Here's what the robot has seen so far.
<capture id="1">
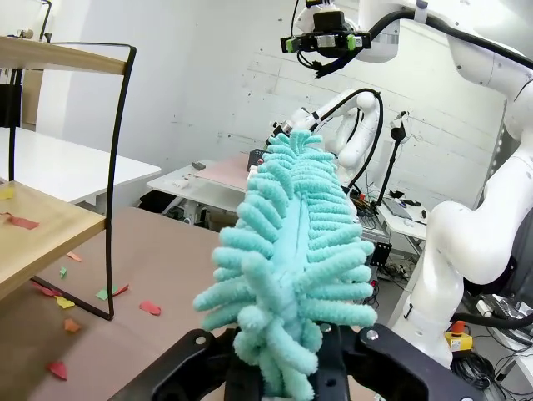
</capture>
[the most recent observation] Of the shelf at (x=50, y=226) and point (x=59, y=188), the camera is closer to the shelf at (x=50, y=226).
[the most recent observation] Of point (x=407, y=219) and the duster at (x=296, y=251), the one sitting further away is point (x=407, y=219).
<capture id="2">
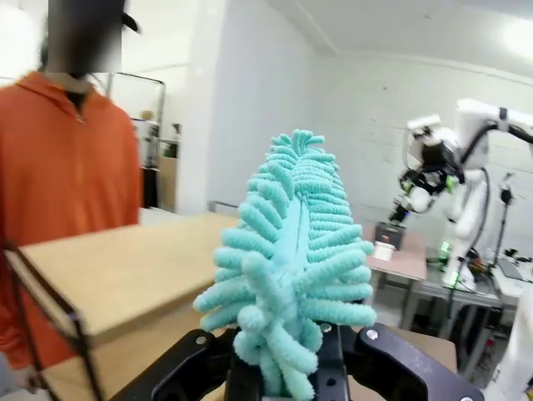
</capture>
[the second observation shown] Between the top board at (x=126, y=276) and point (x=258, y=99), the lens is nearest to the top board at (x=126, y=276).
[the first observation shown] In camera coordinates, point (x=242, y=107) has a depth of 3.1 metres.
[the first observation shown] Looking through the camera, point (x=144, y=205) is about 2.6 metres away.
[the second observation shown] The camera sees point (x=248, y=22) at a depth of 2.0 metres.
